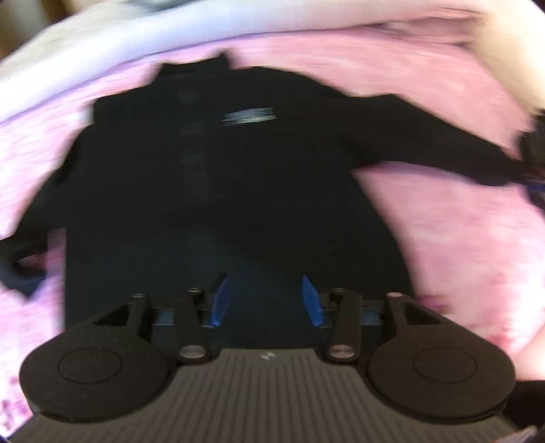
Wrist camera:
Question: I wonder if point x=95, y=43 is further away from the camera than point x=195, y=225.
A. No B. Yes
Answer: B

Question: What's the additional depth of point x=425, y=78 compared with point x=83, y=187?
A. 8.1 centimeters B. 15.2 centimeters
Answer: B

Question: Camera distance of point x=478, y=139?
A. 73.9 centimeters B. 37.4 centimeters C. 9.6 centimeters D. 18.9 centimeters
Answer: B

